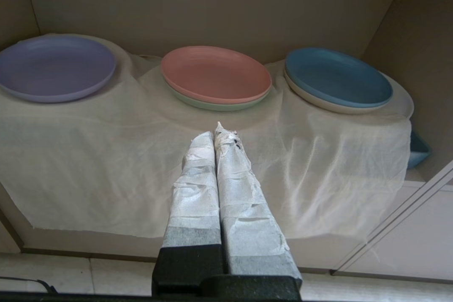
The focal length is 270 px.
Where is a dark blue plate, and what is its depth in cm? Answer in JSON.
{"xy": [337, 76], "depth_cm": 53.3}
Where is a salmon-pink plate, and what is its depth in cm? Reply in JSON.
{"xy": [216, 74], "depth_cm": 51.6}
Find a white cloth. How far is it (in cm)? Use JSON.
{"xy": [131, 168], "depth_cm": 43.1}
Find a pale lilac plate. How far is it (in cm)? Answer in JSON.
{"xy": [52, 67], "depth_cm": 48.6}
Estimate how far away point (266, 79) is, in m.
0.473
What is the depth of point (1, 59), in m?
0.454
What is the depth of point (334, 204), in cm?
48.8
